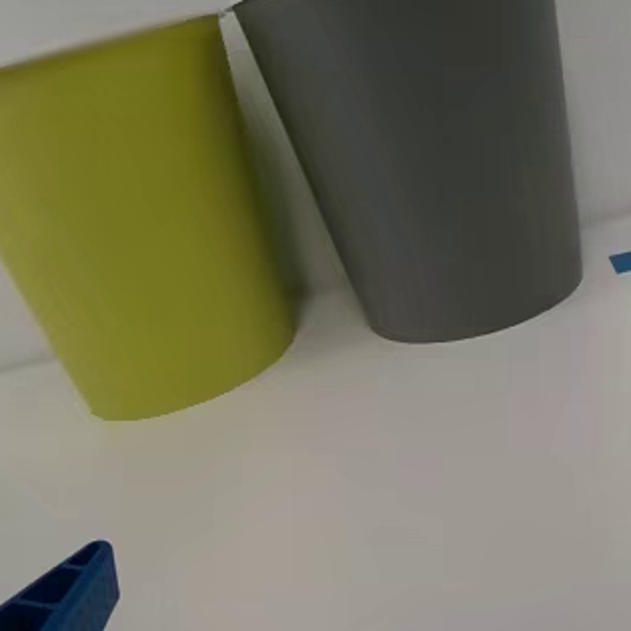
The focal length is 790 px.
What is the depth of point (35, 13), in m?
0.580
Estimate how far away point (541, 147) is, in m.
0.474
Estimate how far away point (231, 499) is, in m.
0.393
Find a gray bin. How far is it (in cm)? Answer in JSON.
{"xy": [431, 119], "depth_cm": 44.2}
